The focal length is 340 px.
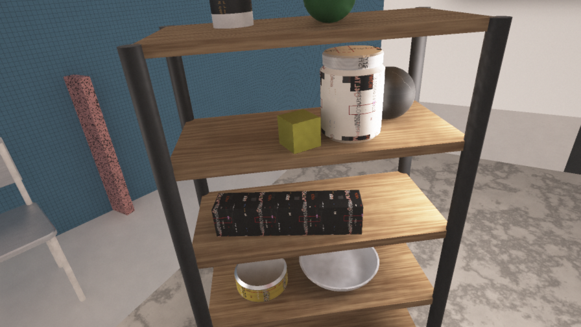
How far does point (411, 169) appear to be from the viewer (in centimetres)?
115.0

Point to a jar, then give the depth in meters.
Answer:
[351,93], 0.370 meters

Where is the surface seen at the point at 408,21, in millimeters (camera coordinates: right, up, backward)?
(119, 143, -341)

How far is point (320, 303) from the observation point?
0.52 metres

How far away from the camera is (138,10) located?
229.6 cm

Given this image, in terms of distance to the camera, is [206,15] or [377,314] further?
[206,15]

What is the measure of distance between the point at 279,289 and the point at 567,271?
2.116ft

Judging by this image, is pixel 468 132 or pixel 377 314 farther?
pixel 377 314

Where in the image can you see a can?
(261, 279)

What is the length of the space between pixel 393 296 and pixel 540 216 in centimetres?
62.5

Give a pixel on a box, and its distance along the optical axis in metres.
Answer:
(288, 213), 0.446 metres

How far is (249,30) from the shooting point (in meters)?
0.35

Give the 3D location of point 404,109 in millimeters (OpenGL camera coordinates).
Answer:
(148, 69, -438)

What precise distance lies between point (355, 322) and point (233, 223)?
0.34 m

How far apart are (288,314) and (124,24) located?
2.37m

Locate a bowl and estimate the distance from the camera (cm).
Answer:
(341, 268), 57.5 cm

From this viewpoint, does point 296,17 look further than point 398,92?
Yes

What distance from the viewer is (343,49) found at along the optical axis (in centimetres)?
39.1

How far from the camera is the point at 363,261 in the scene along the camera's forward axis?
58.1 cm

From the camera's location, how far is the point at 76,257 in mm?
2120

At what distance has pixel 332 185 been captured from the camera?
22.44 inches
